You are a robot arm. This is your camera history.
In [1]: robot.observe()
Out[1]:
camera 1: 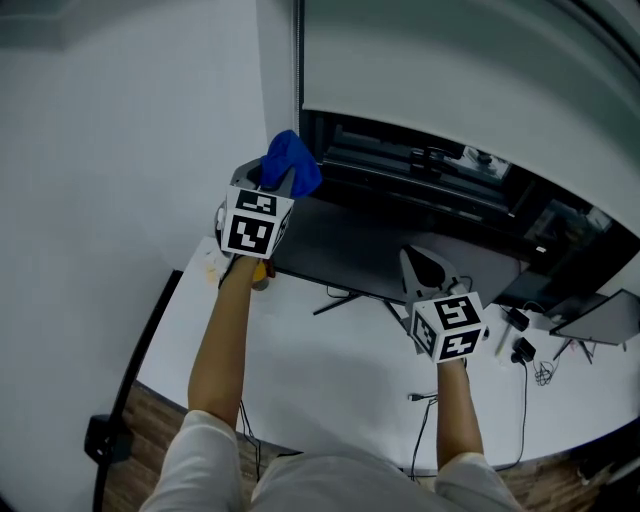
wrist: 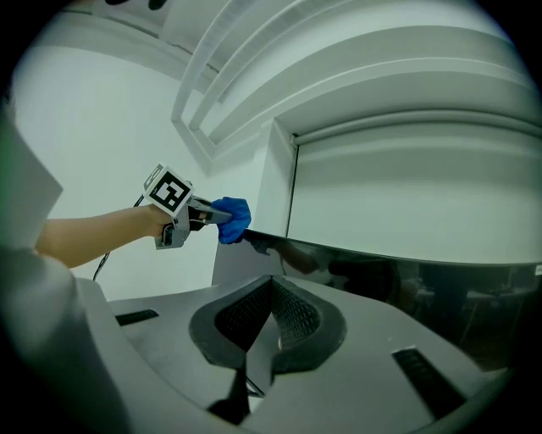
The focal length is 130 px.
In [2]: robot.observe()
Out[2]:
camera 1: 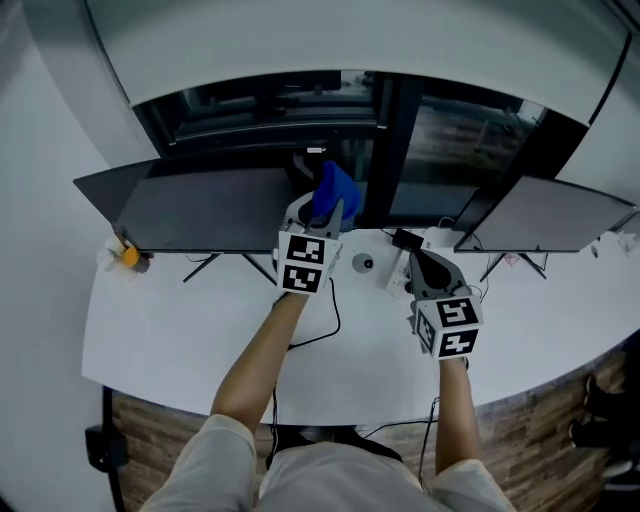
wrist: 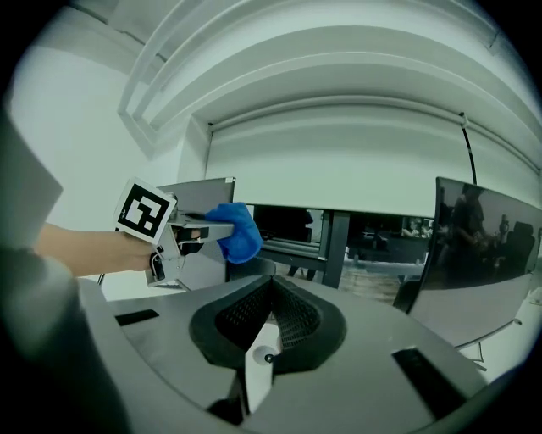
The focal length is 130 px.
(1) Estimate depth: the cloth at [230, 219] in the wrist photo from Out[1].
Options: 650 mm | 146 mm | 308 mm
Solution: 308 mm
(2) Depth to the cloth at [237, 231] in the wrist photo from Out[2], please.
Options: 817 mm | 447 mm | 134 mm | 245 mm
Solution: 245 mm
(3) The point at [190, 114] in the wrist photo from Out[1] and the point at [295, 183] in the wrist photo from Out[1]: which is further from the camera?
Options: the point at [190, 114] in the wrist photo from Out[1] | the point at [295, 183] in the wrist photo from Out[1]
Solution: the point at [190, 114] in the wrist photo from Out[1]
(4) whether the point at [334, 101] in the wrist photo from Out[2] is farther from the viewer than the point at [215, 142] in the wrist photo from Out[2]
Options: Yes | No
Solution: No
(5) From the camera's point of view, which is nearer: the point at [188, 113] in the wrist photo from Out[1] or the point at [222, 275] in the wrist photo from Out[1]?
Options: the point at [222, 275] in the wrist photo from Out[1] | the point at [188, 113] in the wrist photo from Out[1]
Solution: the point at [222, 275] in the wrist photo from Out[1]
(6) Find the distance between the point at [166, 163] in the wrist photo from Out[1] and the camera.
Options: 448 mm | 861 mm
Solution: 861 mm
